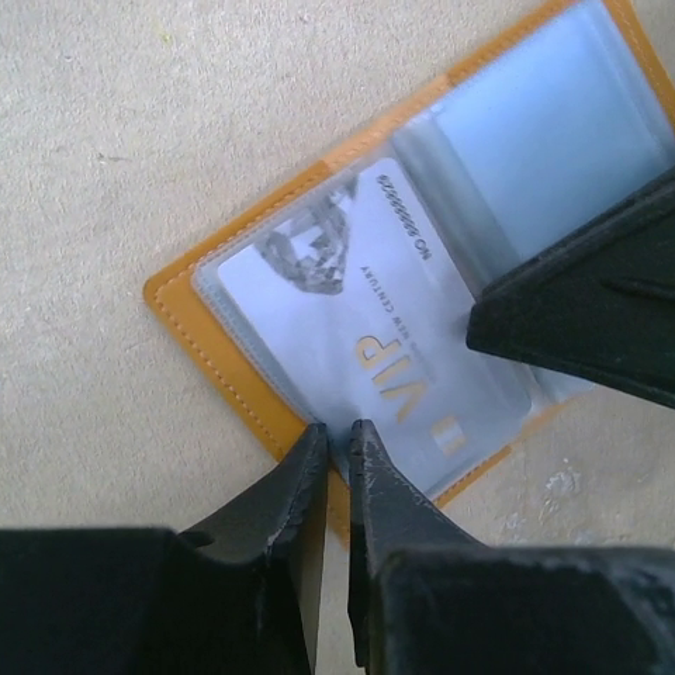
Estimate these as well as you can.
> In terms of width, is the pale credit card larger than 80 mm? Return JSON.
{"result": false}
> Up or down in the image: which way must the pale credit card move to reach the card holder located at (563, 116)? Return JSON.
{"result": "up"}
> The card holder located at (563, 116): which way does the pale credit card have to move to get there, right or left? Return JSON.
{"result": "right"}
